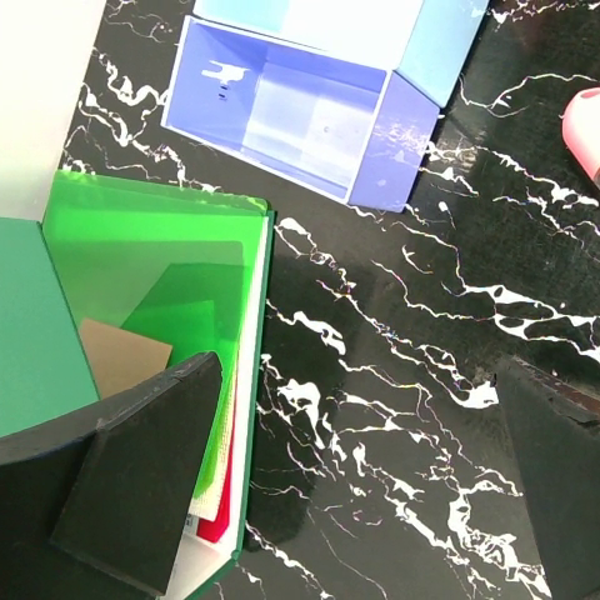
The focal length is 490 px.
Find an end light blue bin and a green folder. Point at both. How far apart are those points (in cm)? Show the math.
End light blue bin: pixel (341, 128), depth ≈ 34.7 cm
Green folder: pixel (28, 371), depth ≈ 23.9 cm
Difference across the image ≈ 21.9 cm
Depth difference = 34.7 − 23.9 = 10.8 cm
Total distance = √(difference across the image² + depth difference²) = √(21.9² + 10.8²) = 24.4 cm
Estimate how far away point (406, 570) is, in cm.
32.6
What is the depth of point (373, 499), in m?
0.339
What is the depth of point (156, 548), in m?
0.107
